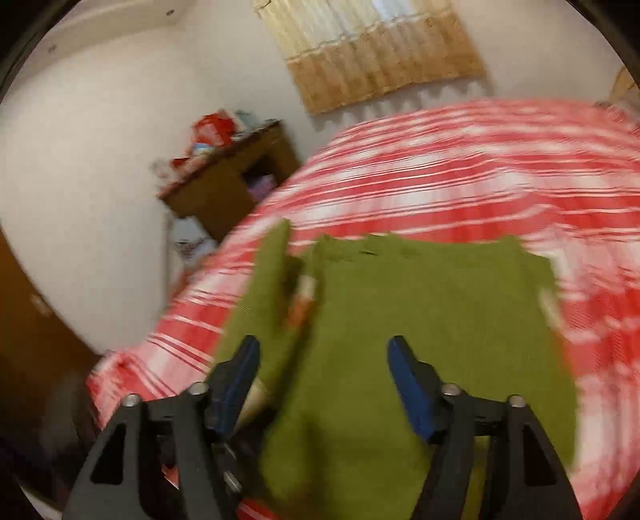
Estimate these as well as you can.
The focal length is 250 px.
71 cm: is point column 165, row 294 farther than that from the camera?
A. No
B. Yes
B. Yes
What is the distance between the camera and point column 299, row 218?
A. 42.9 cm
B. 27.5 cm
A. 42.9 cm
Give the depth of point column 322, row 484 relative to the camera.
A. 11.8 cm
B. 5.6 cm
A. 11.8 cm
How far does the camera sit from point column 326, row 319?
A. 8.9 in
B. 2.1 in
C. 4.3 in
A. 8.9 in
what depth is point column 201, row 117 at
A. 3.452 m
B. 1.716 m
B. 1.716 m
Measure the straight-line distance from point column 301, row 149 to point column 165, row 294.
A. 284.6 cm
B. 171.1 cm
B. 171.1 cm
